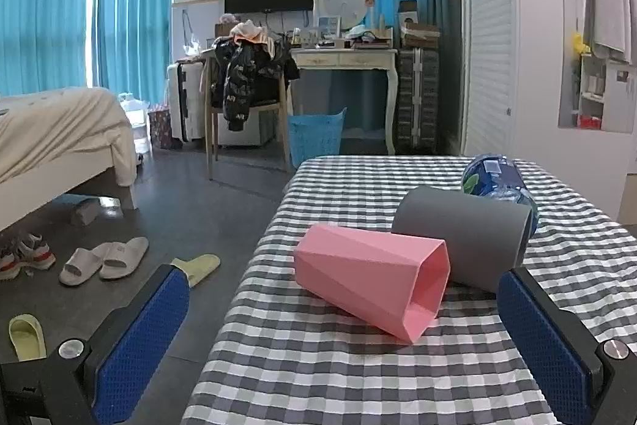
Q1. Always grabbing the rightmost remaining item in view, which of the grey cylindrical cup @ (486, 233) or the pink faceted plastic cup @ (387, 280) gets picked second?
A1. the pink faceted plastic cup

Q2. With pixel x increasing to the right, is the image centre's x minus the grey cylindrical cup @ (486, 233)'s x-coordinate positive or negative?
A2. negative

